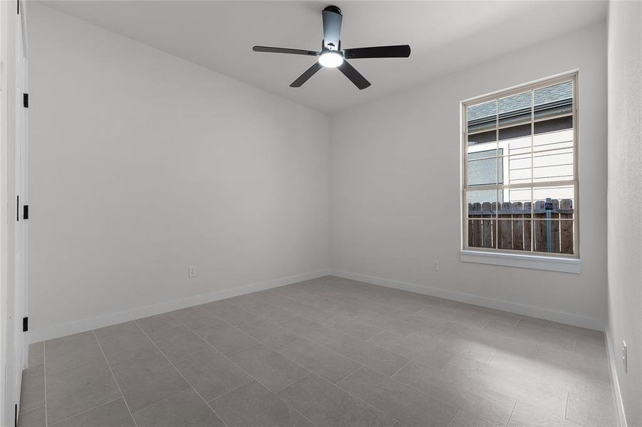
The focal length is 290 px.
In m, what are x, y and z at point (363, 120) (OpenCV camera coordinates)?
(0.69, -1.53, 4.85)

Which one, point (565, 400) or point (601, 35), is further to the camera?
point (601, 35)

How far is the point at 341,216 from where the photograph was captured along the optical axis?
5.18m

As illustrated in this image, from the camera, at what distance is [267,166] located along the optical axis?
4406 mm

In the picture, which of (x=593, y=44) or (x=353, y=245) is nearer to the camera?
(x=593, y=44)

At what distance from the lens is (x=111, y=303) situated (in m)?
2.94

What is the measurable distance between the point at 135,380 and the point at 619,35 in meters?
3.52

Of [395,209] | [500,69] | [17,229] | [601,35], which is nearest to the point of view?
[17,229]

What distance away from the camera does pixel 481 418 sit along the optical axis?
1.59m

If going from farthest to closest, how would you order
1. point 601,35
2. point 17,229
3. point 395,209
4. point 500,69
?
point 395,209
point 500,69
point 601,35
point 17,229

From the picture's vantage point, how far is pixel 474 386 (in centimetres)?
189

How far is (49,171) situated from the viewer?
2605 millimetres

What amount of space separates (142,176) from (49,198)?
2.59 feet

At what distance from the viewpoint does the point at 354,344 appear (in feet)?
8.20

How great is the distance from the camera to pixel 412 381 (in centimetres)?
194

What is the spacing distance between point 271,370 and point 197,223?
2162mm

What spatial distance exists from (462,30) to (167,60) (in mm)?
3183

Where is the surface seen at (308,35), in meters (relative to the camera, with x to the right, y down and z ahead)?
(-0.13, -1.80, 2.97)

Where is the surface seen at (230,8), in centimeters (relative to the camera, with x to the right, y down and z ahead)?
(-80, -182, 261)

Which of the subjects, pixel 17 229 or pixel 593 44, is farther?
pixel 593 44

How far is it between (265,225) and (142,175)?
1721mm

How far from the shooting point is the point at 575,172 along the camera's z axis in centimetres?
299

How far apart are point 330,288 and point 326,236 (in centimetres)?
120
